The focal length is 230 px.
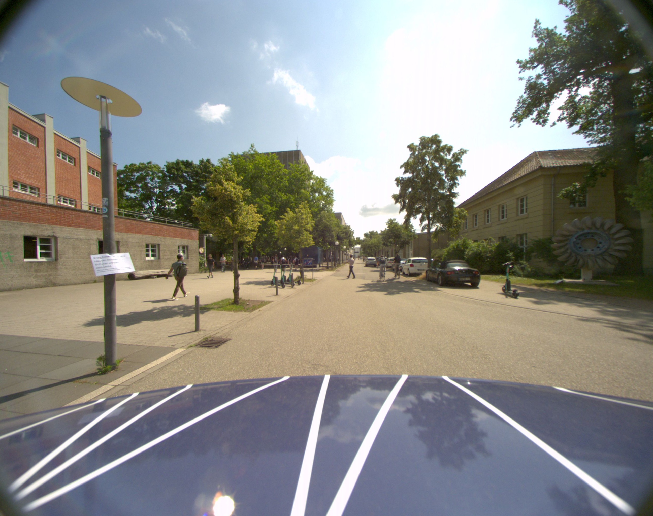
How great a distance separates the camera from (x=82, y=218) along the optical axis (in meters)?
12.5

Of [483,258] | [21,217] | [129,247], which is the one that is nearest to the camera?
[21,217]

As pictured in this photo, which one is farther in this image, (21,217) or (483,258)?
(483,258)

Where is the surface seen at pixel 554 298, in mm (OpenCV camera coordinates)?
(8399, 1400, 8481)

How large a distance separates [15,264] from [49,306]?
513 centimetres

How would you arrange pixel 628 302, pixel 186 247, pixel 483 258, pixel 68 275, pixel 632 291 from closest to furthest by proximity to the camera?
pixel 628 302 < pixel 632 291 < pixel 68 275 < pixel 483 258 < pixel 186 247

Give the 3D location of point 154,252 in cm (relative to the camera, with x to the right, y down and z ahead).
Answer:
(-1320, -60, 1747)

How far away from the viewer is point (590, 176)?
1340 centimetres

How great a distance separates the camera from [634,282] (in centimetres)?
1166

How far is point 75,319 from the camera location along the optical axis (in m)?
6.30

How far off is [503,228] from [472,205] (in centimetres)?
614

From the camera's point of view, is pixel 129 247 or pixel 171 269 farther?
pixel 129 247

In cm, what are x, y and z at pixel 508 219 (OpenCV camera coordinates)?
(1655, -375, 2103)

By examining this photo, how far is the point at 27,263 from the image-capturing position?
1067cm

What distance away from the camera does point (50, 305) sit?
7.91 meters

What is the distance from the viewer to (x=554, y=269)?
1367 centimetres

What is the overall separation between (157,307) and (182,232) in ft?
45.7

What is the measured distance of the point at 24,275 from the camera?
10369 millimetres

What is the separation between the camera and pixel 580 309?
22.1 ft

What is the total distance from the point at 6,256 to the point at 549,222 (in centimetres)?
3100

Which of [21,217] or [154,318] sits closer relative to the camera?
[154,318]

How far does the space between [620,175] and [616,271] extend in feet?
19.5

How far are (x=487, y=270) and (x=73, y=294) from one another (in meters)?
28.7
